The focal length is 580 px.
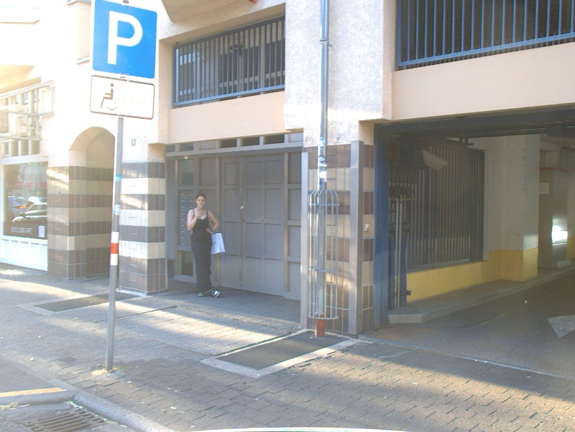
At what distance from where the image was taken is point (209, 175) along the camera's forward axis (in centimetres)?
1026

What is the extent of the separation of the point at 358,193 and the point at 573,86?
90.8 inches

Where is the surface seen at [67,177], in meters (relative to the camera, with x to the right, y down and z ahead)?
(-4.07, -0.69, 10.68)

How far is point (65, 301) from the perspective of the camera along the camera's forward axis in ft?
28.6

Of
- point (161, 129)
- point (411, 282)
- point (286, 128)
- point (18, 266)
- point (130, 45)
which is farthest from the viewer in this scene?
point (18, 266)

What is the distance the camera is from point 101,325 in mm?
7197

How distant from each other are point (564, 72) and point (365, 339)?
10.4 ft

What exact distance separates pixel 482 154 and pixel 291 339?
489 cm

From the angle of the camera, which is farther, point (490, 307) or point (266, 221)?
point (266, 221)

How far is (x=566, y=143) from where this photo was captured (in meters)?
12.2

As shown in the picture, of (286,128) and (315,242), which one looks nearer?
(315,242)

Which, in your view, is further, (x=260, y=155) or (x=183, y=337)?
(x=260, y=155)

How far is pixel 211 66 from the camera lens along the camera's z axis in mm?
8446

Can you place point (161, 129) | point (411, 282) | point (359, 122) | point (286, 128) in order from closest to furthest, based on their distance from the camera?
point (359, 122) < point (286, 128) < point (411, 282) < point (161, 129)

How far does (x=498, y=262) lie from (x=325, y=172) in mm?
4846

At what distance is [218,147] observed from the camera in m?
10.1

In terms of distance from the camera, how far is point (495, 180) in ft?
32.5

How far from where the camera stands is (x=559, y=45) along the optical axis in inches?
205

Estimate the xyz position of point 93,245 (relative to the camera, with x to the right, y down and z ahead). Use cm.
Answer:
(-382, 56, 1135)

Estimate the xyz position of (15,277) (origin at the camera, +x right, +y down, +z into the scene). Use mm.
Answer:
(-5370, 1147, 11378)

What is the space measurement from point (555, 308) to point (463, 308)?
1.40 meters

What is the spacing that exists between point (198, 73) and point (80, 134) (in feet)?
7.87

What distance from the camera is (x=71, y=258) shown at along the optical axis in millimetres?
10767
